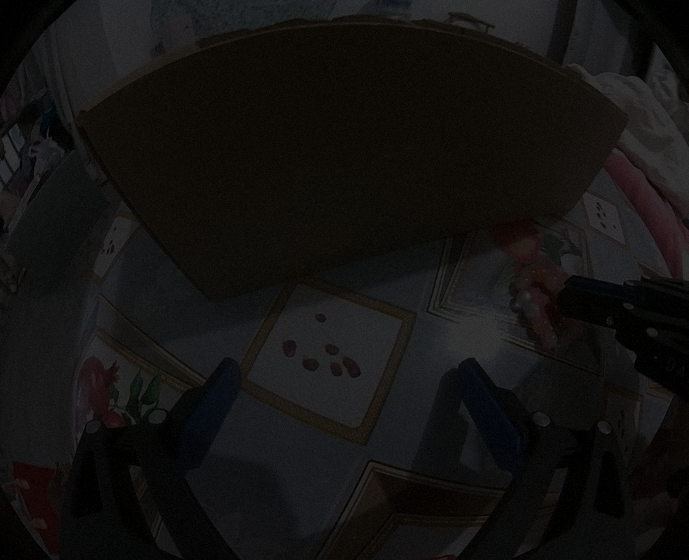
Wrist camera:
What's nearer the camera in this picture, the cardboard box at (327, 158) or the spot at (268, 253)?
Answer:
the cardboard box at (327, 158)
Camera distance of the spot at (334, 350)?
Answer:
11.4 cm
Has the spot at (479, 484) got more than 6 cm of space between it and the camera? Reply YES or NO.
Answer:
YES
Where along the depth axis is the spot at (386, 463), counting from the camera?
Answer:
9.0 cm
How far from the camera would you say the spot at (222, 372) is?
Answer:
9.2 cm
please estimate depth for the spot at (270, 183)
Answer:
7.6 cm
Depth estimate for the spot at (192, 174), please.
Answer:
6.2 cm
